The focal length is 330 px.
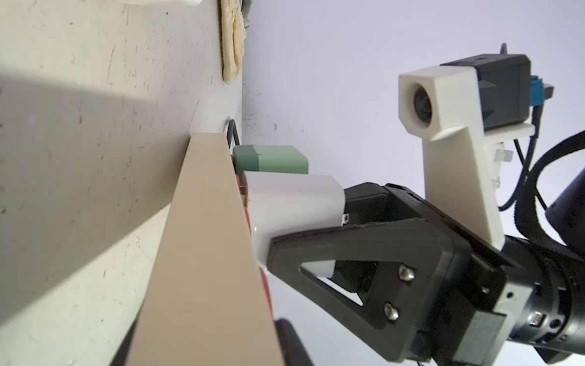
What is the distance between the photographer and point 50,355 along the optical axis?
0.095m

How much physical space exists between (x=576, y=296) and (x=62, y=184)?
0.263 m

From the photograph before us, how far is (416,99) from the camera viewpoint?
0.655 ft

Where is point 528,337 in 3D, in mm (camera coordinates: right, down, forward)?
(126, 79, 227)

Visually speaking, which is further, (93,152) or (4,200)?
(93,152)

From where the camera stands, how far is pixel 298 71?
683 mm

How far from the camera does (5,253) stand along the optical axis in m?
0.074

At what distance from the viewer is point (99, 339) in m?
0.124

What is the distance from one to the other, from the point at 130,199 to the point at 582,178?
0.853 ft

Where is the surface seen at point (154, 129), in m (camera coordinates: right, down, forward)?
(-0.074, -0.027, 0.164)

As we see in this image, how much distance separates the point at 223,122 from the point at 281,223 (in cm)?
20.0

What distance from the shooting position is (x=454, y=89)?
0.585ft

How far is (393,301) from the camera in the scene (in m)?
0.192

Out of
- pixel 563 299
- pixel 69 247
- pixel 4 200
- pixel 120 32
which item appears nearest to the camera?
pixel 4 200

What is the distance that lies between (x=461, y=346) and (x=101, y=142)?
18.7 cm

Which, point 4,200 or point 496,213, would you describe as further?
point 496,213

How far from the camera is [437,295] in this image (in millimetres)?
187

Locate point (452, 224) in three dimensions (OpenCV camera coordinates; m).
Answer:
(0.083, 0.020, 0.207)

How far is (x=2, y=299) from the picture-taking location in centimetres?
7.4

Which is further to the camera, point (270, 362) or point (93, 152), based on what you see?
point (93, 152)

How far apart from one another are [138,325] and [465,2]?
77.5 centimetres

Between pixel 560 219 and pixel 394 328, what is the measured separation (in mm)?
130

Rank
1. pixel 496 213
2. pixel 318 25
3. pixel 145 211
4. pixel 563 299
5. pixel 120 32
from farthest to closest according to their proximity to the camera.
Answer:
pixel 318 25 → pixel 563 299 → pixel 496 213 → pixel 145 211 → pixel 120 32
